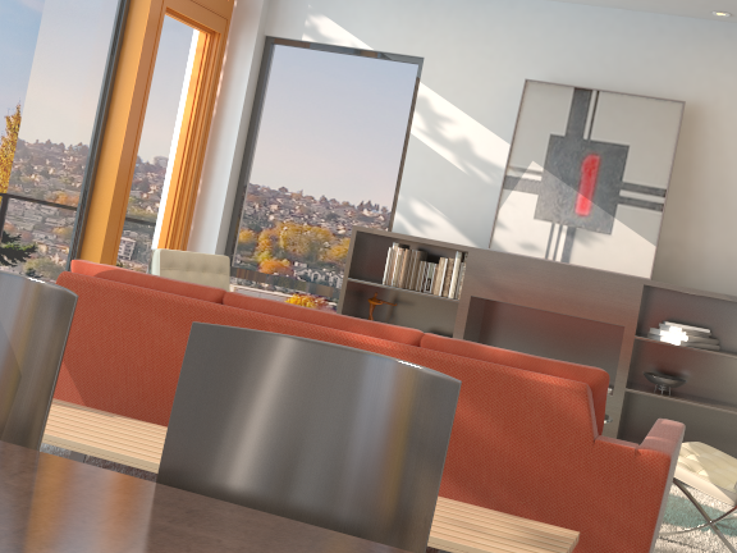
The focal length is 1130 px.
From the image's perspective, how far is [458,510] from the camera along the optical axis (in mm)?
3615

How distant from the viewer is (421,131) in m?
8.92

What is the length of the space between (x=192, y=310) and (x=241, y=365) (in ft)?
7.21

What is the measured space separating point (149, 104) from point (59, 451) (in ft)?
14.0

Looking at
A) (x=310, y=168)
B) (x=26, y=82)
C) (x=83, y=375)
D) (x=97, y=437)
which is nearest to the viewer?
(x=97, y=437)

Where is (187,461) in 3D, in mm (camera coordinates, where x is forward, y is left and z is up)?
(1938, 301, -307)

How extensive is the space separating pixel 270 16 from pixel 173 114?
1.23 metres

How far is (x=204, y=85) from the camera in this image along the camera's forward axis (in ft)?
30.1

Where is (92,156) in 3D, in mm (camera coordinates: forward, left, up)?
(8121, 1960, 855)

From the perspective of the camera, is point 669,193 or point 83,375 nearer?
point 83,375

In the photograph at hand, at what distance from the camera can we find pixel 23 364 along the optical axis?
212cm

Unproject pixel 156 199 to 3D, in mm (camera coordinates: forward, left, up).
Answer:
(8930, 1654, 609)

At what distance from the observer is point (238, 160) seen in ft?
30.8

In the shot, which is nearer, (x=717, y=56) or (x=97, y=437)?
(x=97, y=437)

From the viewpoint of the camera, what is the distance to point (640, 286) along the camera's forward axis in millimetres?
7705

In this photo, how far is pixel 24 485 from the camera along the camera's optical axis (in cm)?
172

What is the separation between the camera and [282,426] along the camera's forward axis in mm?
1972

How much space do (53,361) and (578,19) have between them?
717 cm

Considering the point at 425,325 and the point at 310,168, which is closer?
the point at 425,325

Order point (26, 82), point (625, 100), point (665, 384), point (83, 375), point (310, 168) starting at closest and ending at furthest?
point (83, 375) < point (26, 82) < point (665, 384) < point (625, 100) < point (310, 168)

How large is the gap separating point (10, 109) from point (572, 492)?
4.82 m

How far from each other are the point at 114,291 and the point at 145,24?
4.32m

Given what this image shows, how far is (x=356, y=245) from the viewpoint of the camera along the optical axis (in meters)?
8.40
